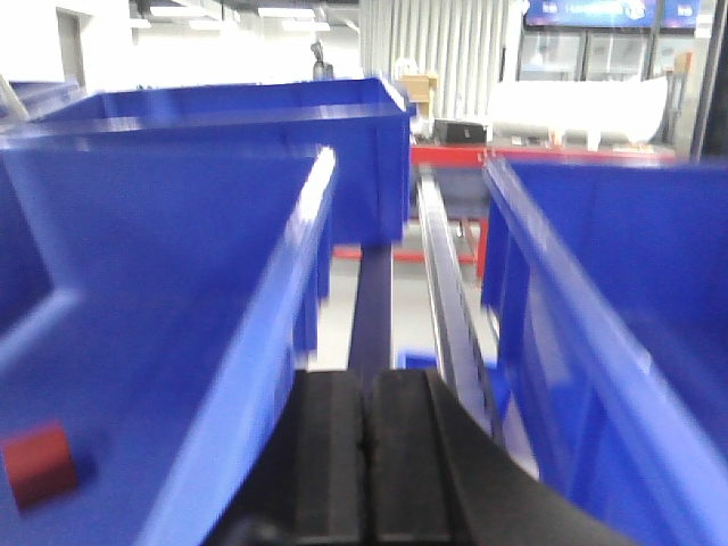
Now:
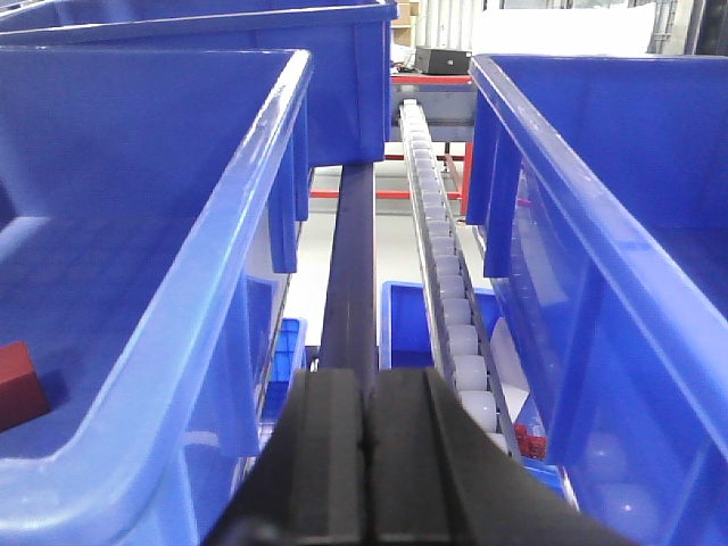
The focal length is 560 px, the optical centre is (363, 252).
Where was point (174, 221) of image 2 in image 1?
[202, 301]
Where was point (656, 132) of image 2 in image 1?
[662, 232]
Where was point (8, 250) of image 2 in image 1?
[46, 327]
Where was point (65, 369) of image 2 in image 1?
[96, 448]
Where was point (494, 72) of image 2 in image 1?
[504, 179]
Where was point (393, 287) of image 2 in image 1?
[408, 359]
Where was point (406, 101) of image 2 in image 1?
[424, 180]
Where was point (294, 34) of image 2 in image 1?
[320, 132]
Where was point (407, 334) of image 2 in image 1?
hidden
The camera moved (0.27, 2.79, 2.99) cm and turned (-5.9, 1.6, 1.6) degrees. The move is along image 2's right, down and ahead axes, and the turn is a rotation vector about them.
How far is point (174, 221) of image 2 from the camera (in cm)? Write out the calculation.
In image 1: (202, 301)
Lens distortion: small
Corrected for the turn = (202, 301) rotated by (5.9, -1.6, -1.6) degrees = (186, 248)
Parallax in y = 248 - 221 = 27 px
Pixels from centre = 248 - 252 = -4 px
Depth = (focal length * move down - pixels from centre * move ahead) / parallax = (560 * 2.79 - (-4) * 2.99) / 27 = (1562.4 - (-11.96)) / 27 = 1574.36 / 27 = 58.3 cm
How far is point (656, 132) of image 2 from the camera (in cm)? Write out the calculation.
In image 1: (662, 232)
Lens distortion: small
Corrected for the turn = (662, 232) rotated by (5.9, -1.6, -1.6) degrees = (643, 166)
Parallax in y = 166 - 132 = 34 px
Pixels from centre = 166 - 252 = -86 px
Depth = (focal length * move down - pixels from centre * move ahead) / parallax = (560 * 2.79 - (-86) * 2.99) / 34 = (1562.4 - (-257.14)) / 34 = 1819.54 / 34 = 53.5 cm
